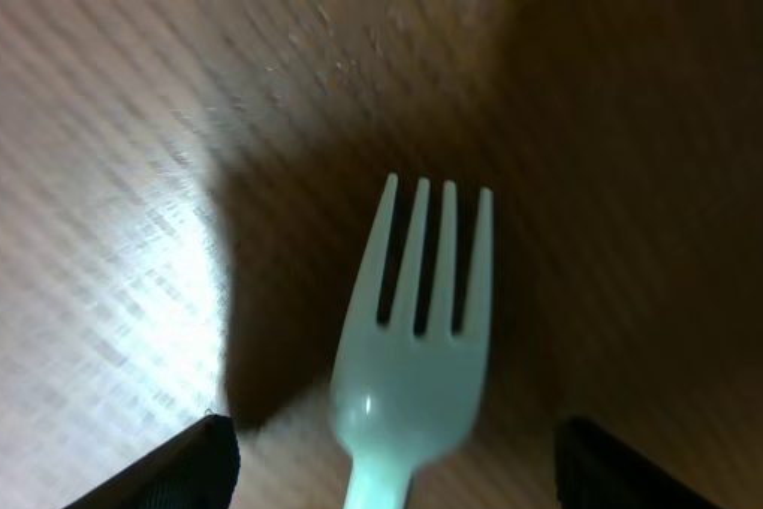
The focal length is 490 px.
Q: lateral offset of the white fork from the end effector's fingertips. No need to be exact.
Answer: Right 4 mm.
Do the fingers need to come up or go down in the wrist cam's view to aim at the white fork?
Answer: Up.
